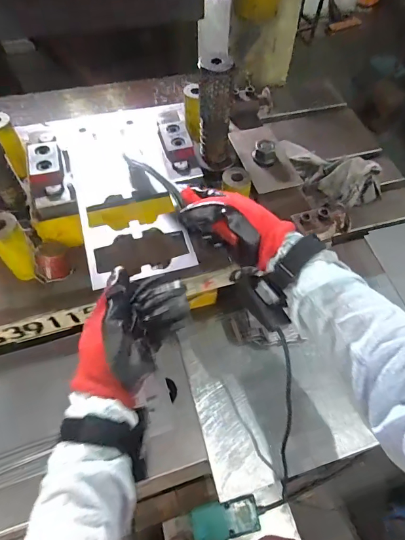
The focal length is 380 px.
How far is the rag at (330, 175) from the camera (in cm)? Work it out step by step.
Edge pixels: (279, 145), (382, 168)
Real size: about 21.8 cm
Size in pixels = sqrt((382 - 279)^2 + (168 - 145)^2) = 106 px
Distance = focal length * real size / size in pixels = 380 * 21.8 / 106 = 78.2 cm
